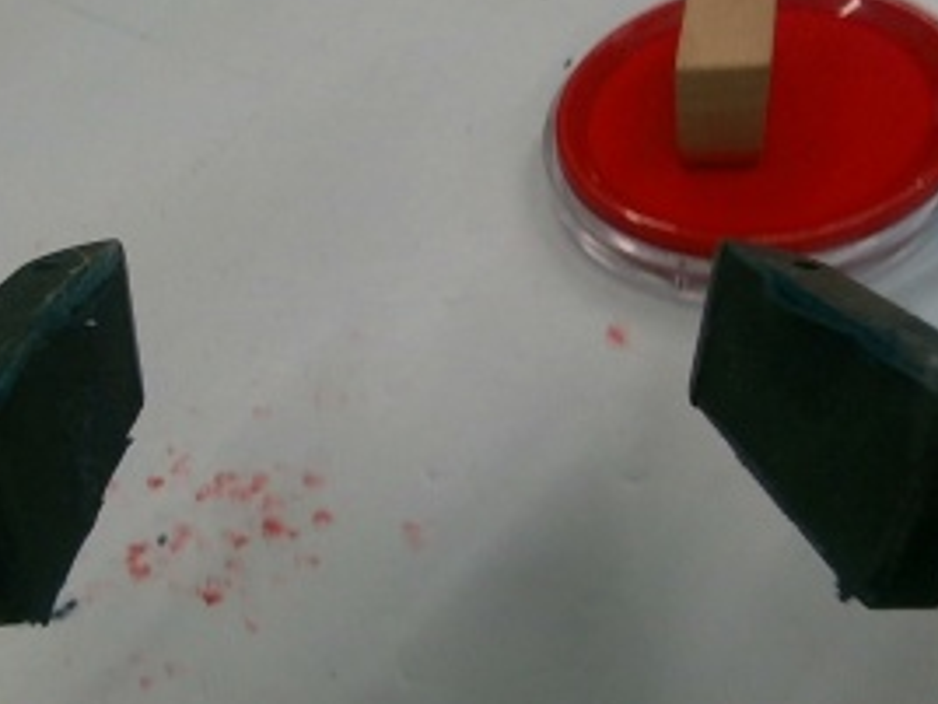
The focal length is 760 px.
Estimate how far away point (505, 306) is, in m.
0.159
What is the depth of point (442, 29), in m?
0.219
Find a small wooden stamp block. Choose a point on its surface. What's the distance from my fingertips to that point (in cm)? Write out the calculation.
Where the fingertips would meet: pixel (412, 303), depth ≈ 10.8 cm
Small wooden stamp block: pixel (726, 47), depth ≈ 12.8 cm
Ahead = object depth - fingertip depth = 12.8 - 10.8 = 2.0 cm
Right of the fingertips ≈ 5.4 cm
Down from the fingertips ≈ -4.4 cm
Total distance = √(ahead² + right² + down²) = √(2.0² + 5.4² + (-4.4)²) = 7.2 cm
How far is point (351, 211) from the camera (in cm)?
18.9
